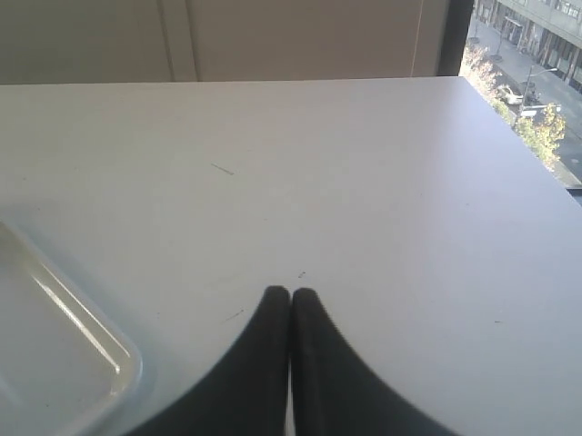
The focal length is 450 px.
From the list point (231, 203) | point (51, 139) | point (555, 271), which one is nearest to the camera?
point (555, 271)

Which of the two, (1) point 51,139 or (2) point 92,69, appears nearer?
(1) point 51,139

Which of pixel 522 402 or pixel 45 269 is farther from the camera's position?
pixel 45 269

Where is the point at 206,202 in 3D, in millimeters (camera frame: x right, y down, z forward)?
(-77, 2, 416)

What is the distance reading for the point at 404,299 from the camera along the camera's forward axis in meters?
0.31

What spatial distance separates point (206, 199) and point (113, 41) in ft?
1.28

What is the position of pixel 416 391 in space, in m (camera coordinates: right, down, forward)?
(0.072, 0.110, 0.257)

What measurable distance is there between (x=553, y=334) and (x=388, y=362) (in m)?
0.10

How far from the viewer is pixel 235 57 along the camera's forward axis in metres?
0.69

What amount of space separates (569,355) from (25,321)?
1.162ft

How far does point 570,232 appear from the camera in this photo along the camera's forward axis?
35.1 cm

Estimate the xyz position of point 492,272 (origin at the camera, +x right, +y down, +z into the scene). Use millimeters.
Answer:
(145, 52, 324)

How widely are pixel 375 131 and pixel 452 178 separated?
4.48 inches

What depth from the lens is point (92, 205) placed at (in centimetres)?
42.7

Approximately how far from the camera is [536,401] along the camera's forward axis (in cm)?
24.8

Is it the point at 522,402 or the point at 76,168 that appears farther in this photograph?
the point at 76,168

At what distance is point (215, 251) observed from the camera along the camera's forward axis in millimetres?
362

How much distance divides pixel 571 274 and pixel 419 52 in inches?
18.56

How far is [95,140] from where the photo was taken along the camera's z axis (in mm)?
530

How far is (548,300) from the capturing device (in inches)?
11.86

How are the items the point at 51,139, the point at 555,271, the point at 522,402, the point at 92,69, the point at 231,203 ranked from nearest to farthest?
the point at 522,402, the point at 555,271, the point at 231,203, the point at 51,139, the point at 92,69

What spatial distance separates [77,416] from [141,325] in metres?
0.07

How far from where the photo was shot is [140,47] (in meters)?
0.68
